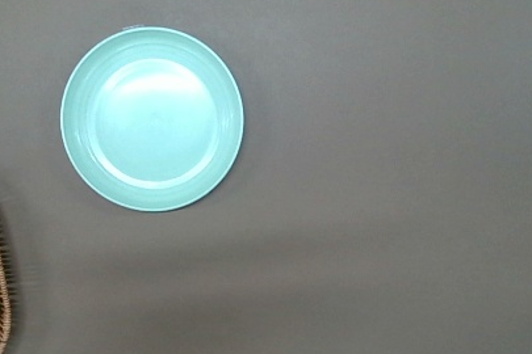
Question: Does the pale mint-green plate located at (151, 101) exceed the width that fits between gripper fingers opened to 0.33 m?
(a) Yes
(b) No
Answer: (b)

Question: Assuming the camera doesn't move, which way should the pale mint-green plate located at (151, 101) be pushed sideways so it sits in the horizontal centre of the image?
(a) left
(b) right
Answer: (b)

